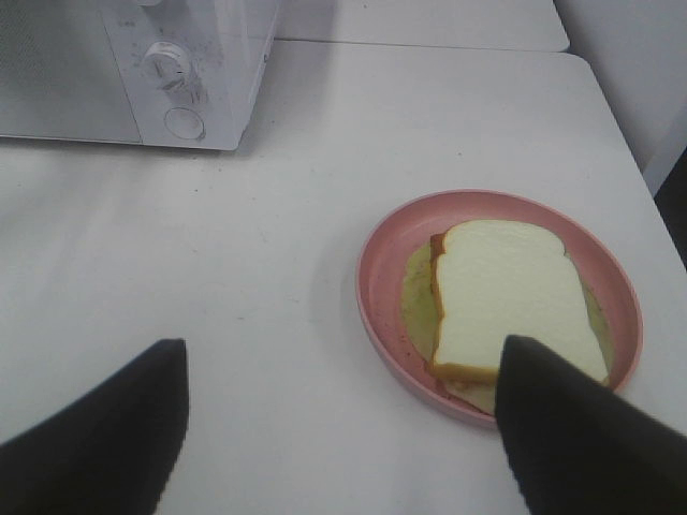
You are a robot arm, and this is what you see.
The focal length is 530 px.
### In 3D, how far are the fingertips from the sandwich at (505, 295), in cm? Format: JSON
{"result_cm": 27.8}

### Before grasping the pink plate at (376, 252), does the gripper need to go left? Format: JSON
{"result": false}

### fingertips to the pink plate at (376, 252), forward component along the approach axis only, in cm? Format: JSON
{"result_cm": 30.4}

